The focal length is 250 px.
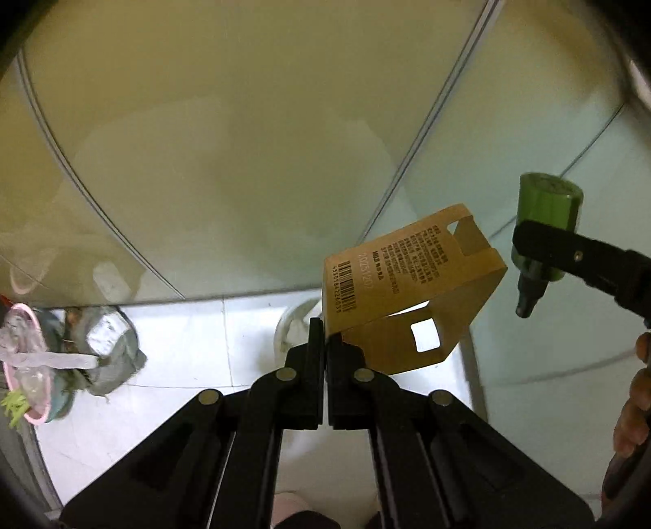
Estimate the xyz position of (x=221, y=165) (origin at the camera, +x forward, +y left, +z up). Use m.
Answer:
(0.242, 0.114, 0.106)

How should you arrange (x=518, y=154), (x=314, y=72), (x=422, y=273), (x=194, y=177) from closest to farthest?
(x=422, y=273)
(x=314, y=72)
(x=194, y=177)
(x=518, y=154)

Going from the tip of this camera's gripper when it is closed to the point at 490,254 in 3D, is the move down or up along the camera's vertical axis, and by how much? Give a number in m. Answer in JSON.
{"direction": "up", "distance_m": 0.038}

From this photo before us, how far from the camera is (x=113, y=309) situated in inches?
16.72

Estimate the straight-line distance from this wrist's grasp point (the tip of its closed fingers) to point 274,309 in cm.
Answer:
44.2

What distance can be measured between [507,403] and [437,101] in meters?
0.686

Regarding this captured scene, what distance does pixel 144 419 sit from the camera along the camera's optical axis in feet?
1.242

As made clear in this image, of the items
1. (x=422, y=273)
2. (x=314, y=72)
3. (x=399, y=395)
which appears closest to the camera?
(x=399, y=395)

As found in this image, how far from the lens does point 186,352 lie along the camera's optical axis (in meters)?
0.473

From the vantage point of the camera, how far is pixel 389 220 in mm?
436

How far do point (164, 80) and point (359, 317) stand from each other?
0.225m

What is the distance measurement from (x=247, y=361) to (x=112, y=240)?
36.6 cm

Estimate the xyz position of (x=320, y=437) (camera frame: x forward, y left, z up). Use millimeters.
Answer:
(456, 14, -386)

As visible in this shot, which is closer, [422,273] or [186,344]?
[422,273]

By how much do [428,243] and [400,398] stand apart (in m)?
0.071

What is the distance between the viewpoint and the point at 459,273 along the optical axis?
0.305 feet

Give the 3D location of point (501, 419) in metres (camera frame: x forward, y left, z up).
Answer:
(0.460, -0.484, -0.433)

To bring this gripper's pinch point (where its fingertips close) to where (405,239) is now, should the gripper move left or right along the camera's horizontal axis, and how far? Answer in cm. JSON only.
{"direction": "right", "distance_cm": 3.9}

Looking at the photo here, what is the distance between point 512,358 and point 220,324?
68.6 centimetres

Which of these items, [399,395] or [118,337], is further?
[118,337]

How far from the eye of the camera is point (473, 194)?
38.9 cm

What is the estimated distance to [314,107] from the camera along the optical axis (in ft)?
0.656

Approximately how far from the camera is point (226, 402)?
0.223ft

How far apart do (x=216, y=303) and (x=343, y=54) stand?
53.2 centimetres

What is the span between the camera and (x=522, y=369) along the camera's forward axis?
40.4 centimetres

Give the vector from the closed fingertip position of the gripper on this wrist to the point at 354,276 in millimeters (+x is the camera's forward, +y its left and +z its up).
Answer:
(-8, -14, 28)
